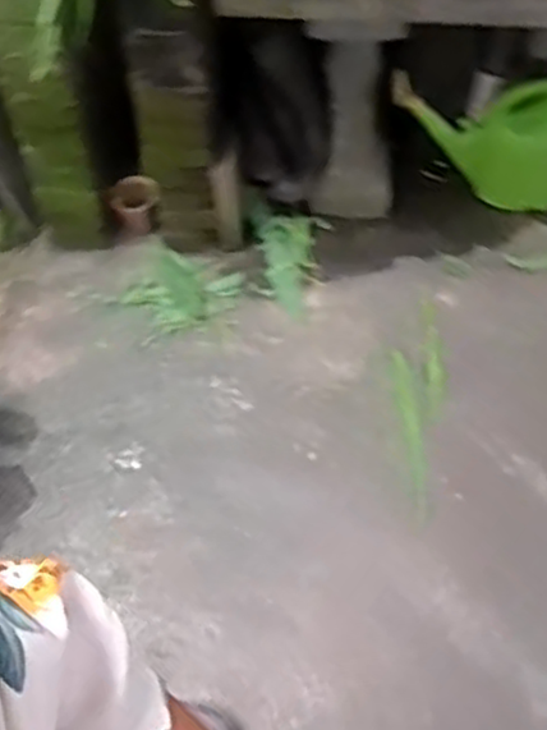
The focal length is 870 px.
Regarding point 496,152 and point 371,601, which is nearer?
point 371,601

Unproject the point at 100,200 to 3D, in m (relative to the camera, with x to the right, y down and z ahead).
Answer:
(-0.332, -0.315, 1.639)

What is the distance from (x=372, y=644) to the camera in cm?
133.7

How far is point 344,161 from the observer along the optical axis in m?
1.692

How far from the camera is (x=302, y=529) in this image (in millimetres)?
1426

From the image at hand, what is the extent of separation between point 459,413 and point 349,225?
0.458m

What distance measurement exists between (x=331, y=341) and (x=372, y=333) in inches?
3.21

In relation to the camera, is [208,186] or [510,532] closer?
[510,532]

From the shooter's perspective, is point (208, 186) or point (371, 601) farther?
point (208, 186)

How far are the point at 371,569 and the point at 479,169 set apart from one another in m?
0.800

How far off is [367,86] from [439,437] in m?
0.660

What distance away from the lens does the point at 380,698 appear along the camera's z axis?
1305 mm

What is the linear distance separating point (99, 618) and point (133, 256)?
54.05 inches

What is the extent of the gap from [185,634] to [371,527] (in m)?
0.329

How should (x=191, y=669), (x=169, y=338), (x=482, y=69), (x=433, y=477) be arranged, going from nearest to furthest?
(x=191, y=669) < (x=433, y=477) < (x=169, y=338) < (x=482, y=69)

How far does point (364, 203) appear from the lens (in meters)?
1.727

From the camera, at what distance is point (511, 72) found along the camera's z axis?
1.818m

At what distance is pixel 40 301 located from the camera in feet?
5.544

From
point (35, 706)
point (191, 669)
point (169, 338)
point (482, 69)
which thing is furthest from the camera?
point (482, 69)

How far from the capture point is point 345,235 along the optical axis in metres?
1.750

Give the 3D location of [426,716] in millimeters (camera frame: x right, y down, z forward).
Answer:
(216, 495, 1292)

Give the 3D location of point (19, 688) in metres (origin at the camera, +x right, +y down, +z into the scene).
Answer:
(-0.090, 0.113, 0.318)

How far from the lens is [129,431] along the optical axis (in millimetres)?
1526
